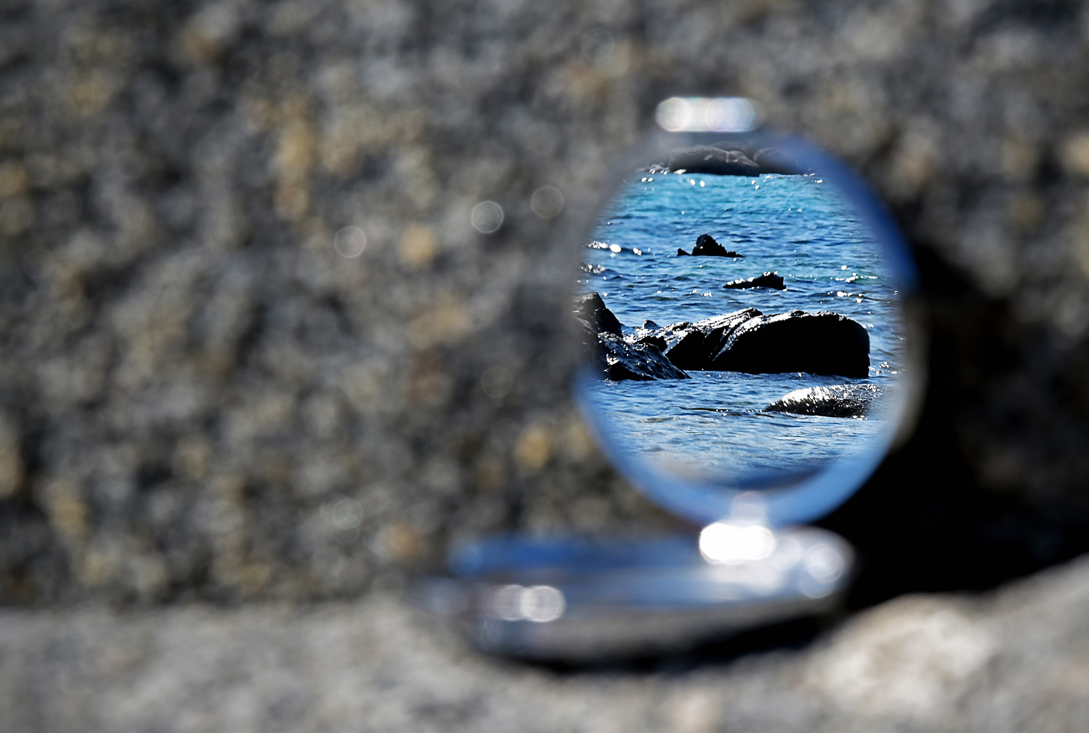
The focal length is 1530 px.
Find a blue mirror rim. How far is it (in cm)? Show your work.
Position in the image: (828, 477)
Edge pixels: (730, 516), (815, 147)
Size in the image = √((815 - 730)² + (516 - 147)²) = 379 px
Actual size ≈ 6.5 cm
Depth = focal length · actual size / size in the image = 1530 · 6.5 / 379 = 26.2 cm
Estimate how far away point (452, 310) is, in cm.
26.5
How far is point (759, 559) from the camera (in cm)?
25.7
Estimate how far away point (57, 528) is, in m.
0.270
